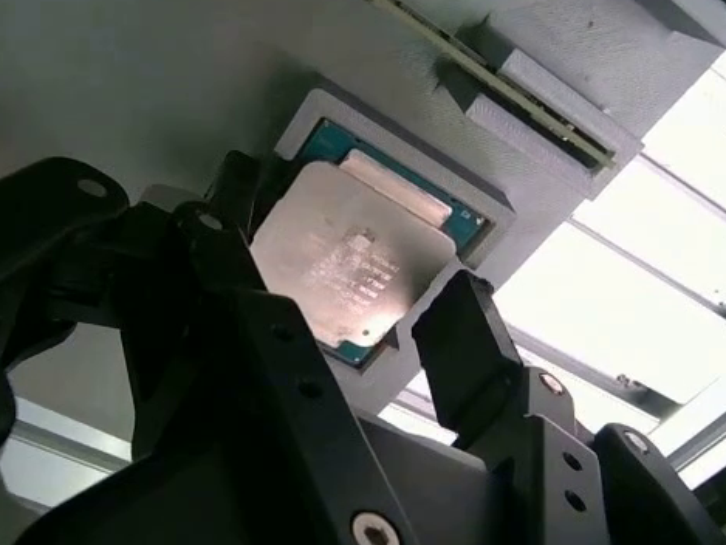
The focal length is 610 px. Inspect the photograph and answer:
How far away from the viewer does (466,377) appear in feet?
0.426

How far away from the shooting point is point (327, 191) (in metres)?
0.138

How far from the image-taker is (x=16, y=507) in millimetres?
60

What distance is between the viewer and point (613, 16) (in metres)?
0.136

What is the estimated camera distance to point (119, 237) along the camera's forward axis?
10.3 cm

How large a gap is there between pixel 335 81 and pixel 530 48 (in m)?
0.044

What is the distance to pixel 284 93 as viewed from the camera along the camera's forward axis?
140 mm

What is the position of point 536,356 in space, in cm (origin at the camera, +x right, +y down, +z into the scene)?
(5.4, 2.6, 19.6)

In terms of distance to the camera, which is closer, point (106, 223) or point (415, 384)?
point (106, 223)

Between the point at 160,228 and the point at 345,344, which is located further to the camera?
the point at 345,344

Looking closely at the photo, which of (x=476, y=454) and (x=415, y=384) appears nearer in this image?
(x=476, y=454)

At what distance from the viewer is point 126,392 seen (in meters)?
0.184

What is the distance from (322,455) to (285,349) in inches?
0.75

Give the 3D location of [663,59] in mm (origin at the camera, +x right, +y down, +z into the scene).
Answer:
(67, -48, 141)

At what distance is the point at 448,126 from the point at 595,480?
8.5cm

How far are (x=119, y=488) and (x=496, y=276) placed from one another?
4.94 inches

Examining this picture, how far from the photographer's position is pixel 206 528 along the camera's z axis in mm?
64

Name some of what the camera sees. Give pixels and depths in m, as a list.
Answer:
- cpu [353, 265]: 0.149 m
